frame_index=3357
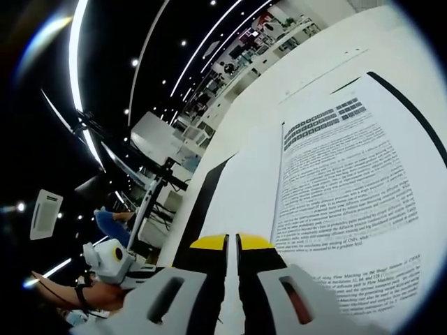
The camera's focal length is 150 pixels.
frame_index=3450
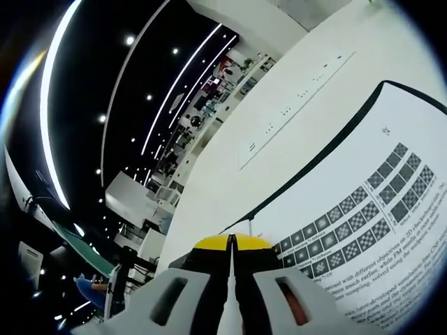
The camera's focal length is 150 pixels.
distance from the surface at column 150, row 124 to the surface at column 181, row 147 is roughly 144.2 centimetres
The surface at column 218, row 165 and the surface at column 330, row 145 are 33.1 centimetres apart.
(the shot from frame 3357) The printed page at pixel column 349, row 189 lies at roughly 9.1 centimetres from the camera.
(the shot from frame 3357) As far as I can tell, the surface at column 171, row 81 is 426.3 centimetres from the camera.
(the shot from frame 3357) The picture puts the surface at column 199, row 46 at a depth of 357.4 centimetres.
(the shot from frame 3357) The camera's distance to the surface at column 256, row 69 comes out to 178.4 centimetres.
